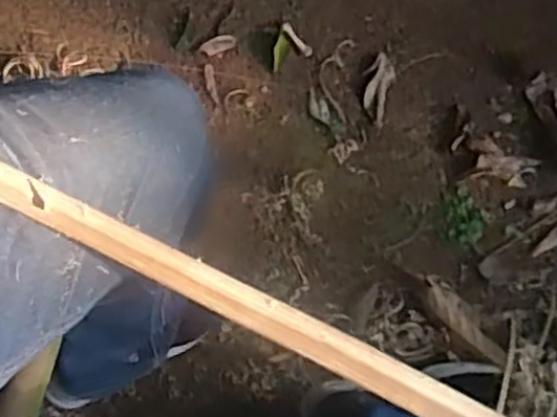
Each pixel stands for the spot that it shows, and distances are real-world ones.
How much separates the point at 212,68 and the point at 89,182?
66.3 centimetres

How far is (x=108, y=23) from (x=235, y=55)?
19.5 cm

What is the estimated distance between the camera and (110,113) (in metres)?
0.489

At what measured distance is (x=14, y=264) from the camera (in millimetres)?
450

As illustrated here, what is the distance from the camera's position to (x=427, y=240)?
3.654ft

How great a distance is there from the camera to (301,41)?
3.725ft

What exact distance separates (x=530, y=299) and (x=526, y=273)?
3.5 centimetres

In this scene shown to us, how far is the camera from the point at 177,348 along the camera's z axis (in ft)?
3.221

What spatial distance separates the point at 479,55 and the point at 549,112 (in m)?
0.128

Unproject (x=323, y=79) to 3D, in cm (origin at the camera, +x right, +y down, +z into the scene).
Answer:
(5.7, -19.1, 113.4)

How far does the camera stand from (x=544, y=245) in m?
1.146

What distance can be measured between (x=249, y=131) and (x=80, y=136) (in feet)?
2.101

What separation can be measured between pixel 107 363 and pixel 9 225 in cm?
39.2

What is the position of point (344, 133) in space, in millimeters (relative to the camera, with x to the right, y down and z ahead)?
(85, -110, 1126)

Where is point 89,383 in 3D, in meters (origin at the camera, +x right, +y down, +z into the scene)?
(-0.214, 0.195, 0.839)

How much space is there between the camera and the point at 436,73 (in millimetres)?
1189

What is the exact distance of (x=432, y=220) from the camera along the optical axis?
1124 millimetres

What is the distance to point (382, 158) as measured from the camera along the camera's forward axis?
1.133m
